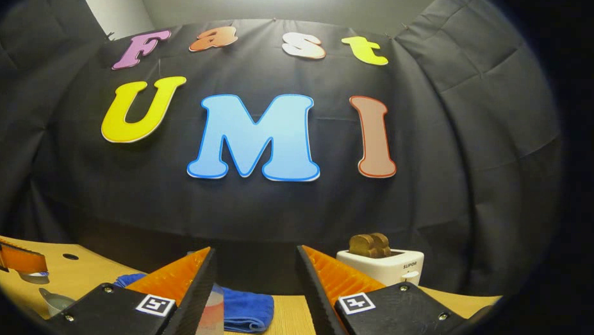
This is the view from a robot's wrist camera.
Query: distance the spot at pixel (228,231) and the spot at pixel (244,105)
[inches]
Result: 16.4
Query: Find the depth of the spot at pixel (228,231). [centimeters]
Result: 47.4
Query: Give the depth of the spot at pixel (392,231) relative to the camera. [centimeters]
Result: 53.8
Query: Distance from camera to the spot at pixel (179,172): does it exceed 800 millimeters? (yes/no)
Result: no
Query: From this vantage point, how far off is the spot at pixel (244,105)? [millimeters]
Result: 588
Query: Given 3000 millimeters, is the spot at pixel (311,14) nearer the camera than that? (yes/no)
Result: yes
